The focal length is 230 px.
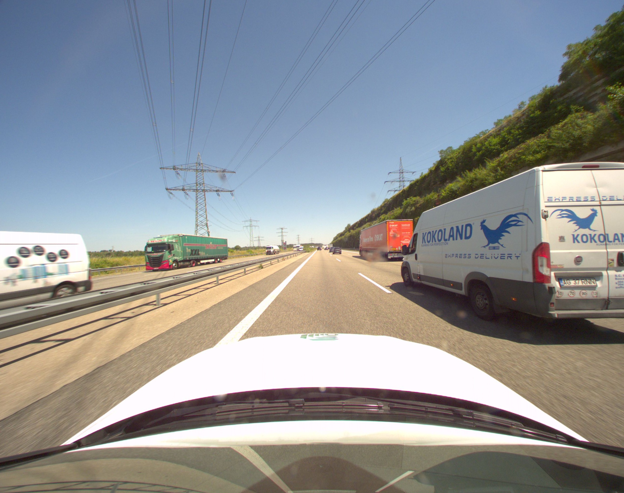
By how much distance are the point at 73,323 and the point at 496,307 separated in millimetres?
9001

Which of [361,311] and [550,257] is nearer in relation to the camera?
[550,257]

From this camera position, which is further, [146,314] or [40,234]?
[40,234]

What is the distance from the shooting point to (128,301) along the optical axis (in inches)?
202

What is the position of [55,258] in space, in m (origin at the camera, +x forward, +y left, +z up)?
(7.67, 8.59, -0.44)

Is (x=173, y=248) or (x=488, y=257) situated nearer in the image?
(x=488, y=257)

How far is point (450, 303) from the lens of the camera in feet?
19.6

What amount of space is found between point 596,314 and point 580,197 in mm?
1432

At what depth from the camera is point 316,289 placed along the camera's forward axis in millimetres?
8477

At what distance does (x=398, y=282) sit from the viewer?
9592 millimetres

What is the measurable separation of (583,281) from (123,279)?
45.6ft

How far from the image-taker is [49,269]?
7460 millimetres

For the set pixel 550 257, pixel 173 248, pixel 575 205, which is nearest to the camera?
pixel 575 205

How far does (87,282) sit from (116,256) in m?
1.65

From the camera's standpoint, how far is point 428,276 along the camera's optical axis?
6.96 meters

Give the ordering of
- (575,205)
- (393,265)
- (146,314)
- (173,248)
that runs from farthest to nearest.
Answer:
(173,248), (393,265), (146,314), (575,205)

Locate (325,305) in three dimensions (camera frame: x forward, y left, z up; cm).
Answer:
(618, -25, -157)

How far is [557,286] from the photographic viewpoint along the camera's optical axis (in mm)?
3197

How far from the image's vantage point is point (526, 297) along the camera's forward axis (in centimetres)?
372

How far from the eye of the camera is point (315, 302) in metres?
6.47

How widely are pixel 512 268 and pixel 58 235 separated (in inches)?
507

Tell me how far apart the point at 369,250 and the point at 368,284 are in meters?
22.2

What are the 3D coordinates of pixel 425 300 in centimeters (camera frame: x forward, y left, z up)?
(642, -299, -150)
